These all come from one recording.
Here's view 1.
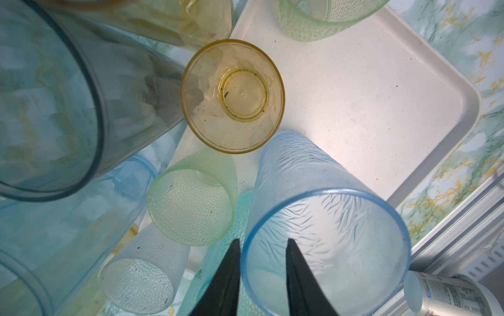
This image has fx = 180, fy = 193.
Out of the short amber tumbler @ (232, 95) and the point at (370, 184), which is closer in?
The short amber tumbler @ (232, 95).

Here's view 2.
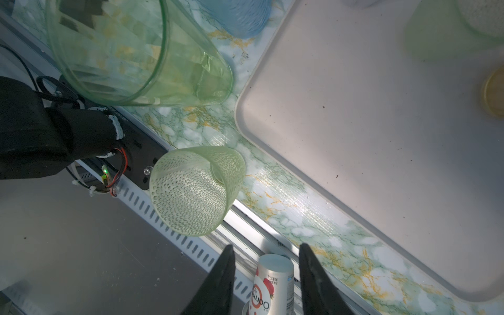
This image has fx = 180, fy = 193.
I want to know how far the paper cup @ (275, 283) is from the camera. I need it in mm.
Around 212 millimetres.

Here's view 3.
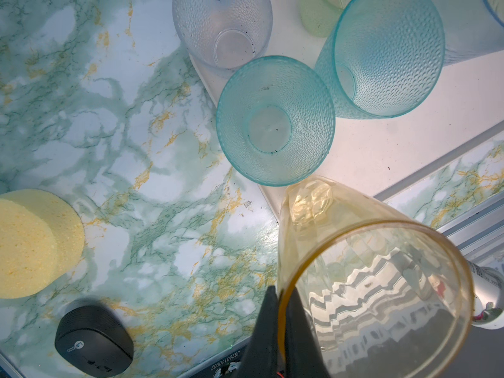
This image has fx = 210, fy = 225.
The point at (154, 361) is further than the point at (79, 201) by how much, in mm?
Around 47 millimetres.

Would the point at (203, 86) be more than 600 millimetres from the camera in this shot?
No.

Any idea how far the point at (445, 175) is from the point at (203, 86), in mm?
Around 327 millimetres.

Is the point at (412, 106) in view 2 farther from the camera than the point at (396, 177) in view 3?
No.

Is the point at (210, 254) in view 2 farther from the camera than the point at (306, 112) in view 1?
Yes.

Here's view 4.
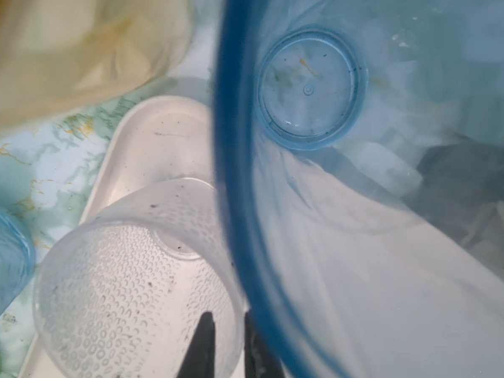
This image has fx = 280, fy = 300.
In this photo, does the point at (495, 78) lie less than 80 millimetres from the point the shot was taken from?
No.

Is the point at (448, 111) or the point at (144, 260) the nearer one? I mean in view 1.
The point at (144, 260).

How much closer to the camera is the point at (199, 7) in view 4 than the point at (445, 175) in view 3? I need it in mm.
113 millimetres.

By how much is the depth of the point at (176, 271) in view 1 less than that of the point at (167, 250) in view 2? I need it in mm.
111 millimetres.

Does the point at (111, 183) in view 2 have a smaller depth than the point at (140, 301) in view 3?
Yes.

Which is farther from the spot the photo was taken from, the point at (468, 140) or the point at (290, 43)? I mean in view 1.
The point at (468, 140).

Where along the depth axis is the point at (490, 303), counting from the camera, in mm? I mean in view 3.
Around 218 millimetres.

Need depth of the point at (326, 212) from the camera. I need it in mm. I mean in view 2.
Around 239 millimetres.

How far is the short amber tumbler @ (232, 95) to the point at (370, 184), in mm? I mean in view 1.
Around 201 millimetres.

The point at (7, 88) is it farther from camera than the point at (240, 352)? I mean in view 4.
Yes.

